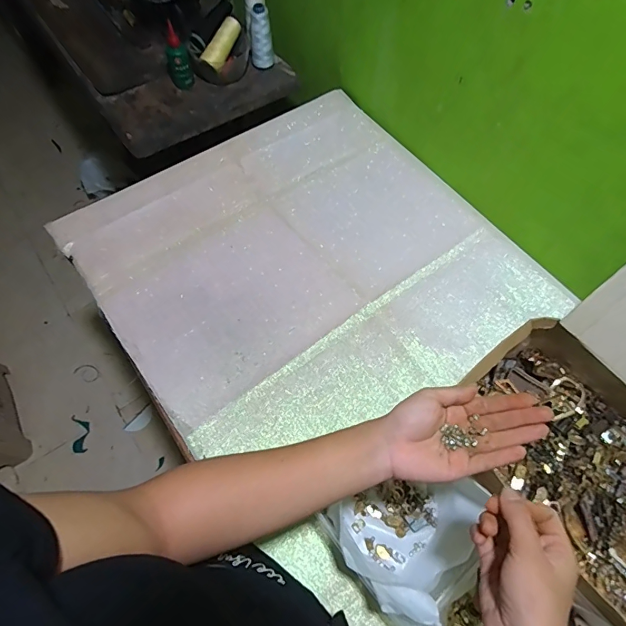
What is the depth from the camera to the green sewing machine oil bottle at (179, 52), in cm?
82.9
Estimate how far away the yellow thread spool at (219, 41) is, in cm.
84.7
